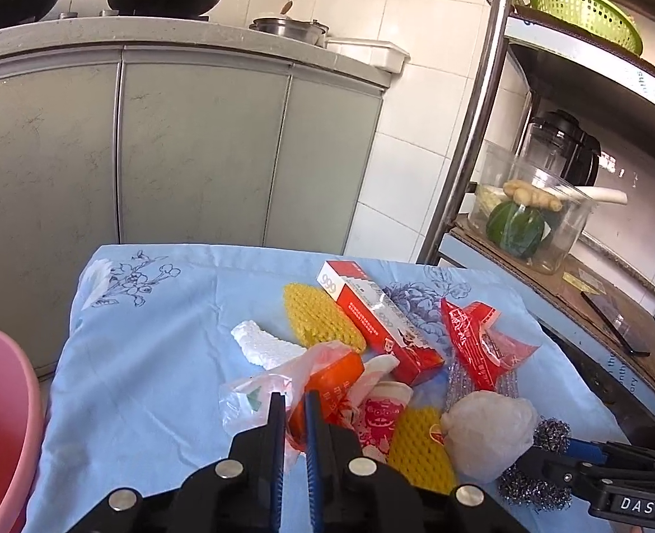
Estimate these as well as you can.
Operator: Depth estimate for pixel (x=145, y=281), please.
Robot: 27.2 centimeters
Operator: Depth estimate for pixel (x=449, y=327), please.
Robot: 27.2 centimeters
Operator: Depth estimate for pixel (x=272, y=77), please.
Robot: 70.0 centimeters
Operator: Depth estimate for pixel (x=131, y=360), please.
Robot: 20.6 centimeters
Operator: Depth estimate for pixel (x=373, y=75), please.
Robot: 90.3 centimeters
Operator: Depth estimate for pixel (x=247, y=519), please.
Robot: 5.8 centimeters
